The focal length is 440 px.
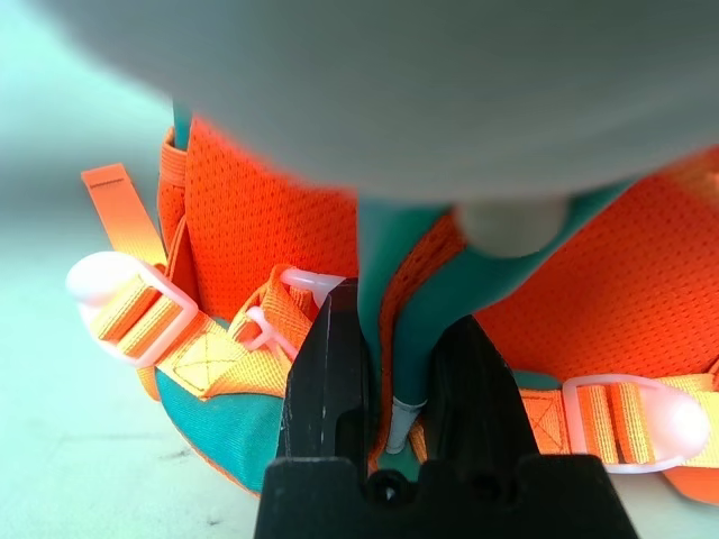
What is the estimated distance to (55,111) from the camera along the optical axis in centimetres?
33.7

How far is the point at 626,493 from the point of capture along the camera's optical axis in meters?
0.205

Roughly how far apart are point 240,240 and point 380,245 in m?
0.068

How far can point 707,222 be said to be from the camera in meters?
0.108

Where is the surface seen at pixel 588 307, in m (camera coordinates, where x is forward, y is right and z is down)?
(0.123, 0.066, 0.011)

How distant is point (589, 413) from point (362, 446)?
8.8 centimetres

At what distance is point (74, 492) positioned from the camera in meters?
0.171

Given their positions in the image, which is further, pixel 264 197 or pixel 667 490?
pixel 667 490

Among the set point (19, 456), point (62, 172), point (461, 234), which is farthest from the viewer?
point (62, 172)

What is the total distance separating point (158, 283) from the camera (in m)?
0.134

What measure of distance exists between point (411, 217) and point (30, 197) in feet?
0.962

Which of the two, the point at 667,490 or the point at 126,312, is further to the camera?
the point at 667,490

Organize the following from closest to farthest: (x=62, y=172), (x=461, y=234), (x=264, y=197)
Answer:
1. (x=461, y=234)
2. (x=264, y=197)
3. (x=62, y=172)

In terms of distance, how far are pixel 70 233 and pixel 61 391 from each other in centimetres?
10.5

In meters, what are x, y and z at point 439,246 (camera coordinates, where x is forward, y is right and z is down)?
(0.076, 0.015, -0.004)

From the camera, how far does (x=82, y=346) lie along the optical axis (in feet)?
0.697

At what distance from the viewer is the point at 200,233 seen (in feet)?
0.458

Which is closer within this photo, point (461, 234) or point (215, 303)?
point (461, 234)

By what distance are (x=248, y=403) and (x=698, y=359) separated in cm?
13.1

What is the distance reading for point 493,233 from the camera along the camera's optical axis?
71 mm

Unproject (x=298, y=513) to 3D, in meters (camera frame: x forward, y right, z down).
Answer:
(0.058, -0.007, 0.032)

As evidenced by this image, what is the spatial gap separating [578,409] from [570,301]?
1.35 inches

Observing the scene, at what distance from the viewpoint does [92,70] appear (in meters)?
0.386
